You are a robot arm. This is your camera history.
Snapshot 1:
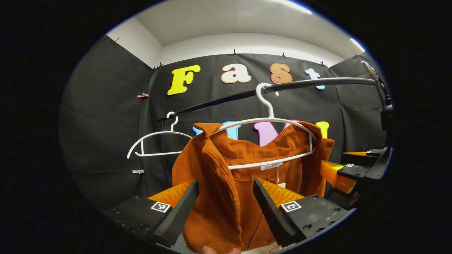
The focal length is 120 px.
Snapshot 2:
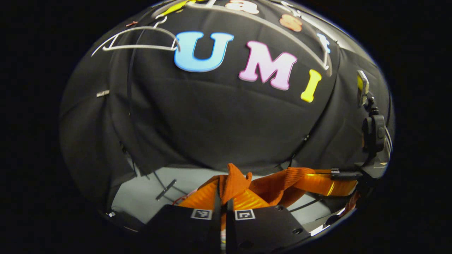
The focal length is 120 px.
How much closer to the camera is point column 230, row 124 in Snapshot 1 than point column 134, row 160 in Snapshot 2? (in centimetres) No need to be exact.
63 cm.

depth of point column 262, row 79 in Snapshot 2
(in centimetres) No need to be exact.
Roughly 57 cm.

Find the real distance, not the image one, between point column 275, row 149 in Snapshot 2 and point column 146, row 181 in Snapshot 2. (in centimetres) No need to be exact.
Roughly 154 cm.

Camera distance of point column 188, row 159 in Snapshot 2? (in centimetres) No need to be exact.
Roughly 100 cm.

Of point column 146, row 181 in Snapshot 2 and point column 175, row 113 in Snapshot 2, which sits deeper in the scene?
Point column 146, row 181 in Snapshot 2.

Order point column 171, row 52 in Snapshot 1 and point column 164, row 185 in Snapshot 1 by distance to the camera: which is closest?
Point column 164, row 185 in Snapshot 1.

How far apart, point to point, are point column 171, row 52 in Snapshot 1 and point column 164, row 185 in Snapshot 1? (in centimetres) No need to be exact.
Roughly 195 cm.

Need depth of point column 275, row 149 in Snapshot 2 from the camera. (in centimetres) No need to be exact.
Roughly 96 cm.

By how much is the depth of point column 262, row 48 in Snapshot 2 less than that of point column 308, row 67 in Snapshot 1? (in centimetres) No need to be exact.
30 cm.

